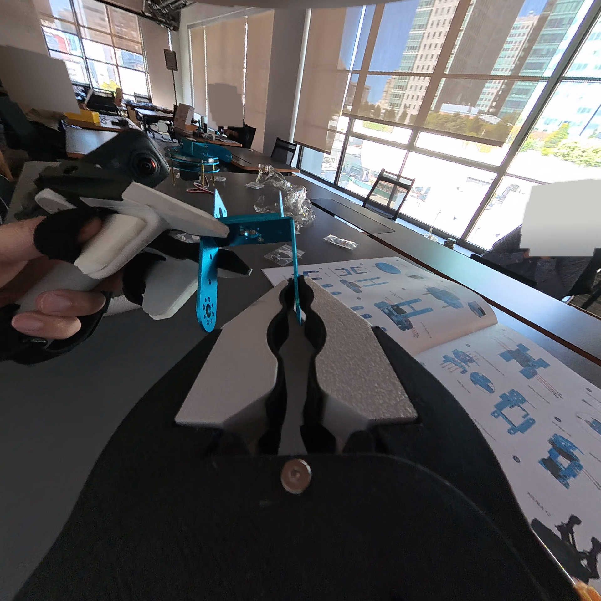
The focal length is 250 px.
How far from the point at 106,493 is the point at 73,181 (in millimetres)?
173

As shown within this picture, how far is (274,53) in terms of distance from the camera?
4.68 meters

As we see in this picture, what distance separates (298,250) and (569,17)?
374.9cm

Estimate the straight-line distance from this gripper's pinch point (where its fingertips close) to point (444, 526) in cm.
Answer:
12.4

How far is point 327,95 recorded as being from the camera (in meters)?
4.21

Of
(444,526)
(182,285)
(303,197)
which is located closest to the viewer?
(444,526)

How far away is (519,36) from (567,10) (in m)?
0.32

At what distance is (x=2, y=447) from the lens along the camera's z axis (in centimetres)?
14.8

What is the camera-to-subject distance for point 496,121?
8.911ft

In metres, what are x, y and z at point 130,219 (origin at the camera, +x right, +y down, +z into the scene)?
(-0.096, -0.046, 0.143)

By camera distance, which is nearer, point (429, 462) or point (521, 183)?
point (429, 462)

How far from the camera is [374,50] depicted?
347.8 centimetres

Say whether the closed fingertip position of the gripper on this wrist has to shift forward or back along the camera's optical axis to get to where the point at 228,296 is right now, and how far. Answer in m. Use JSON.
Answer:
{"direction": "forward", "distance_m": 0.147}

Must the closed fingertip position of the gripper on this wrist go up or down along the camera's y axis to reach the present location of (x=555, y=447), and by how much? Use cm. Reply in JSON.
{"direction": "down", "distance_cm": 13.8}

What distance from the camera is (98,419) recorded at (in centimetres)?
16.9

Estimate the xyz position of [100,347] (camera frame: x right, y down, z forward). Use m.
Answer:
(-0.169, 0.040, 0.213)

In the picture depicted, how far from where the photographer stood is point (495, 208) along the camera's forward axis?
2912 millimetres

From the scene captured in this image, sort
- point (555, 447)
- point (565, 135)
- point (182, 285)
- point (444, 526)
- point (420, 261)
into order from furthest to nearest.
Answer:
point (565, 135) → point (420, 261) → point (555, 447) → point (182, 285) → point (444, 526)

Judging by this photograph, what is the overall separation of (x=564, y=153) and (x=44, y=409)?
12.450ft

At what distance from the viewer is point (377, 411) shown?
0.217ft

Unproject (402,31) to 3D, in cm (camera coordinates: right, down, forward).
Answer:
(128.3, -338.7, 317.5)

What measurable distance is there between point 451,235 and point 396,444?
391.7cm

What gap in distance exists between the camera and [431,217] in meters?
3.50

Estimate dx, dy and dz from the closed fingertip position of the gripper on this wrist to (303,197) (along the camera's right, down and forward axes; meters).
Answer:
(0.009, -0.273, 0.550)

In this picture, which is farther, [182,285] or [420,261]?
[420,261]

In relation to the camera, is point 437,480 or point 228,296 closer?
point 437,480

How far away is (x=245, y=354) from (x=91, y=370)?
7.29 inches
